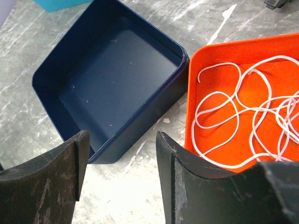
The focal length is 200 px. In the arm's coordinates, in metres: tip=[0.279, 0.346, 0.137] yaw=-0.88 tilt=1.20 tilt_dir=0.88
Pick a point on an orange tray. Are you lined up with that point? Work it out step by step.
Orange tray: pixel (214, 56)
Spot straight below the gripper: (169, 150)
Gap right in the image ≈ 0.067 m
Gap up in the image ≈ 0.099 m
Image right, in the arm's axes = (cos(yaw), sin(yaw)) = (cos(-0.88), sin(-0.88)) = (0.637, -0.771)
Image up, in the arm's axes = (-sin(yaw), cos(yaw)) = (0.771, 0.637)
Move = gap right * image right + gap up * image up = 0.067 * (0.637, -0.771) + 0.099 * (0.771, 0.637) = (0.119, 0.011) m
Goal = tip + move = (0.279, 0.346) + (0.119, 0.011) = (0.398, 0.357) m
Length of the move = sqrt(0.119^2 + 0.011^2) = 0.120 m
Lined up (within 0.02 m)? 0.120 >= 0.02, so no
